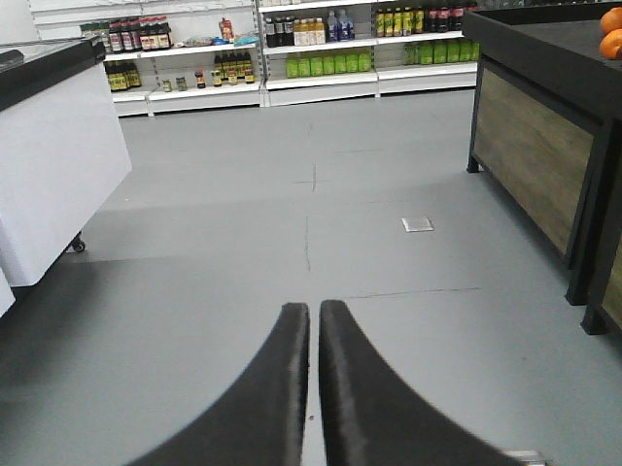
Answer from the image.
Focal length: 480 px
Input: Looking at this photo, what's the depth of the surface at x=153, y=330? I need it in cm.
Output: About 158.6 centimeters
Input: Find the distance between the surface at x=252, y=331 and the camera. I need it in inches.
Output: About 60.7 inches
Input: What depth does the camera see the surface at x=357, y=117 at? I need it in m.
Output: About 3.497 meters
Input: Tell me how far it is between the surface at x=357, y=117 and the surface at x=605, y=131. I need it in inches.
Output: About 93.3 inches
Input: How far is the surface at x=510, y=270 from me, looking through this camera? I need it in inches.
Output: About 67.4 inches
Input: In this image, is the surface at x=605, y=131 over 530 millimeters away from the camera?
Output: Yes
